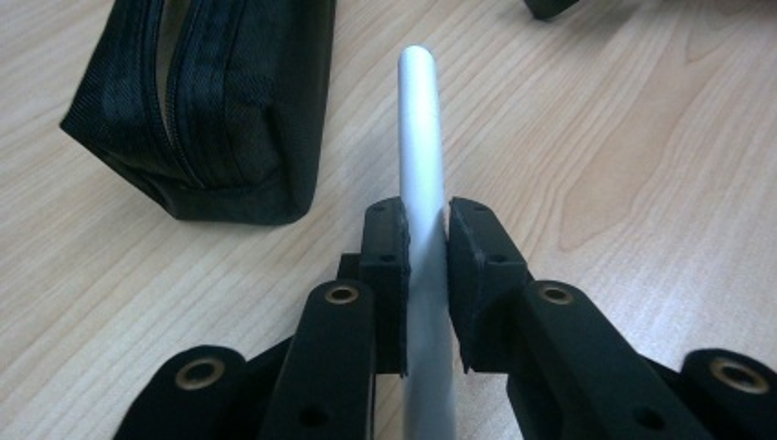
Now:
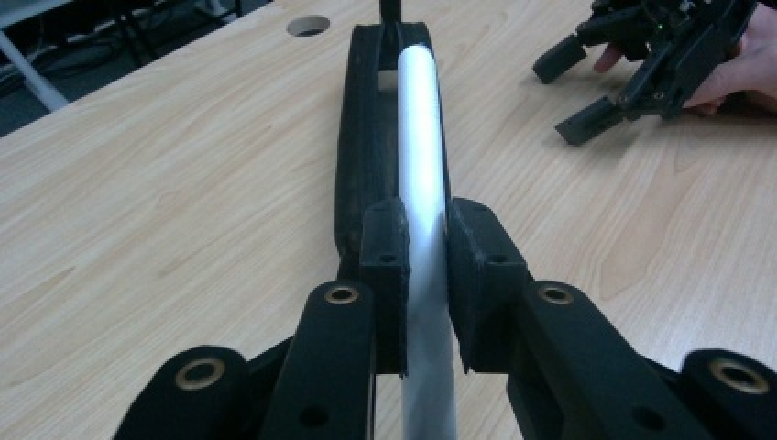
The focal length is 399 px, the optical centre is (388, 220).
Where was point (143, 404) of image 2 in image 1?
on the gripper
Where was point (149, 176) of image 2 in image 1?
out of view
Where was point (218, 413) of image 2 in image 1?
on the gripper
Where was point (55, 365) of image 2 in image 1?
out of view
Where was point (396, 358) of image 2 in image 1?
on the gripper
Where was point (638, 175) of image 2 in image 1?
[632, 64]
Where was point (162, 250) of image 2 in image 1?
out of view
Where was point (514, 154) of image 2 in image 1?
[454, 31]
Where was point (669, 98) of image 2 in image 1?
moved
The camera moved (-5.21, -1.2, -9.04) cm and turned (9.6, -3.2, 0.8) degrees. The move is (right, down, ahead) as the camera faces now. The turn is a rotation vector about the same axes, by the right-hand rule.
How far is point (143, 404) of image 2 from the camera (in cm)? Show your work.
In image 1: it moves with the camera, so can't triangulate
Depth by eye ~ 5.2 cm
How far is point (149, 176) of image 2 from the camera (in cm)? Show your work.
In image 1: out of view, so can't triangulate
Depth by eye ~ 31.6 cm
